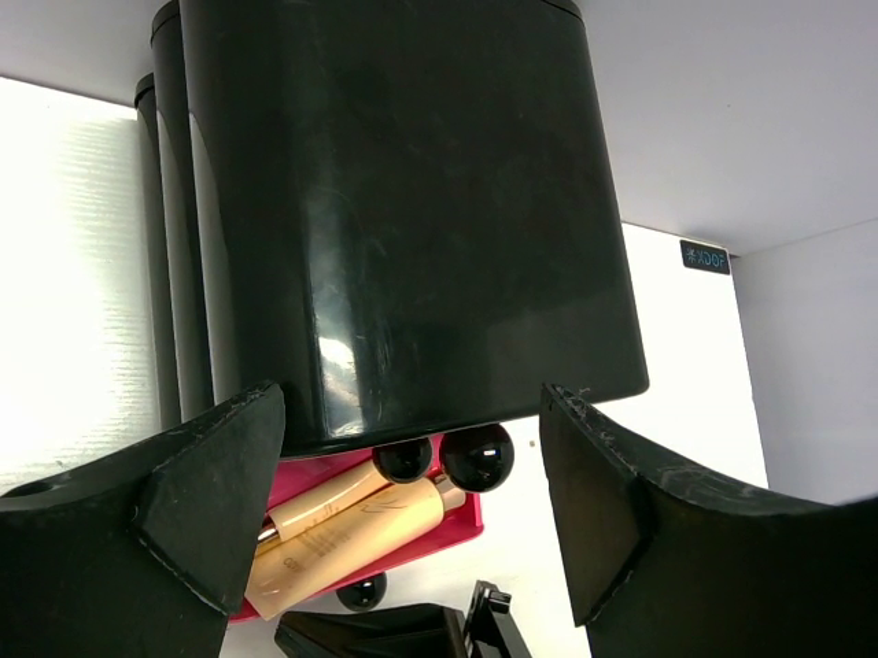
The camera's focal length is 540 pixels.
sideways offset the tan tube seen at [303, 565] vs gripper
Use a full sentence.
The lateral offset of the tan tube seen at [303, 565] from the gripper fingertips is 6.0 centimeters left.
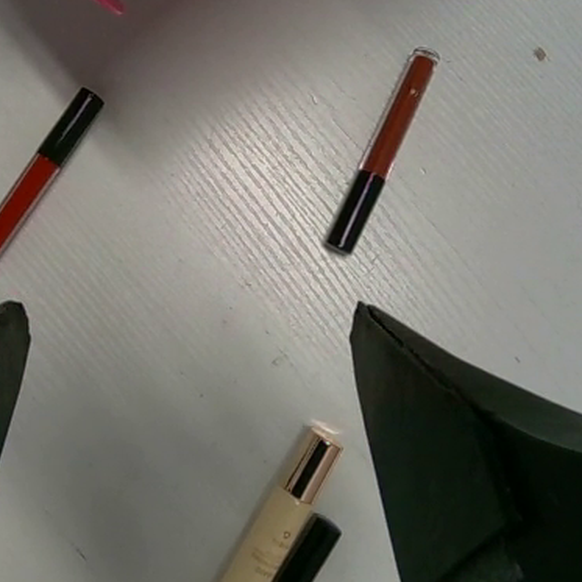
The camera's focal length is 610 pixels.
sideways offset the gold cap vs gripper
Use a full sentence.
The lateral offset of the gold cap from the gripper fingertips is 5.3 centimeters right.
